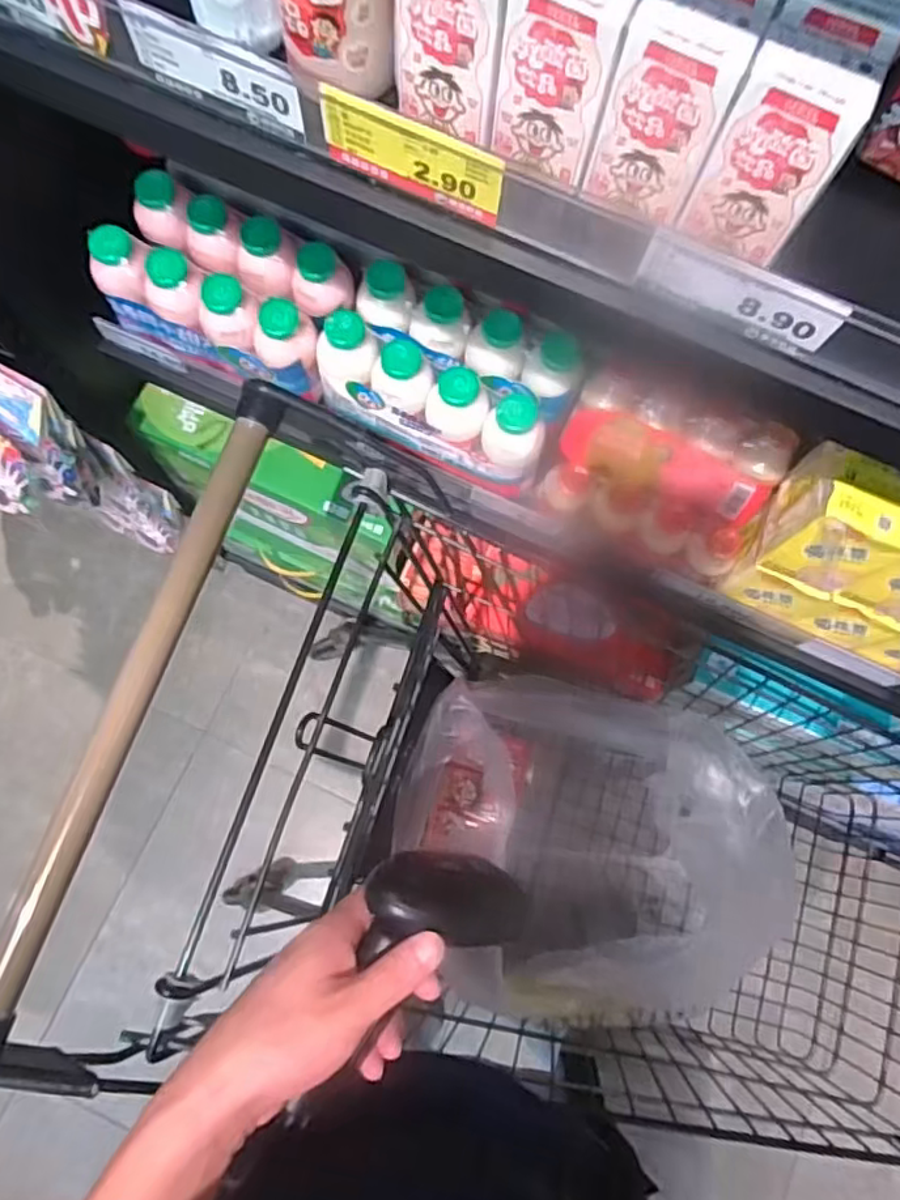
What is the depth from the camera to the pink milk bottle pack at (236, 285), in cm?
64.0
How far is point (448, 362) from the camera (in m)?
0.587
